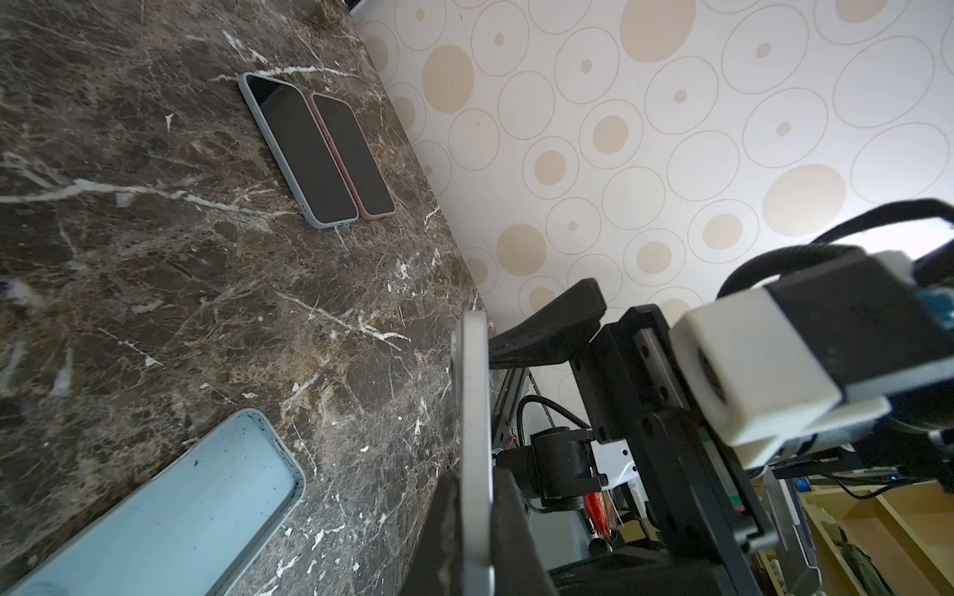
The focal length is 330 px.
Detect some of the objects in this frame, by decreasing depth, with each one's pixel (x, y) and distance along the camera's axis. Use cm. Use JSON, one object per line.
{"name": "black smartphone", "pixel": [372, 197], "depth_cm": 43.2}
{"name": "light blue phone case", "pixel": [194, 528], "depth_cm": 19.0}

